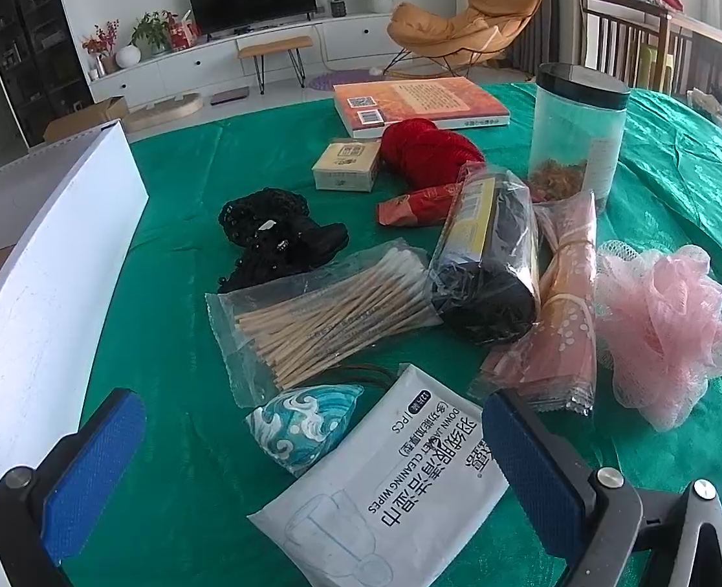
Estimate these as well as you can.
If you measured straight from point <457, 110> to the white box located at <1, 298> with a ruler, what would you get, in m? I get 0.470 m.
Give me the range from the camera to the small teal pouch. (in m) About 0.158 m.
Hey, which is nearer the camera, point <221, 77> or point <338, 233>? Going with point <338, 233>.
I'd like to know the distance between point <223, 536> and point <299, 30>. (in m) Just about 2.764 m.
